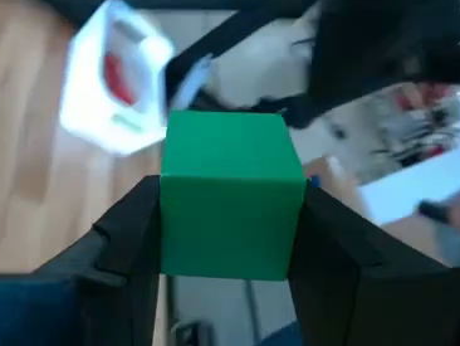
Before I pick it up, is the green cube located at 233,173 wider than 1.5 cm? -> Yes
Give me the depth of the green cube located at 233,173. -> It's roughly 0.085 m from the lens.
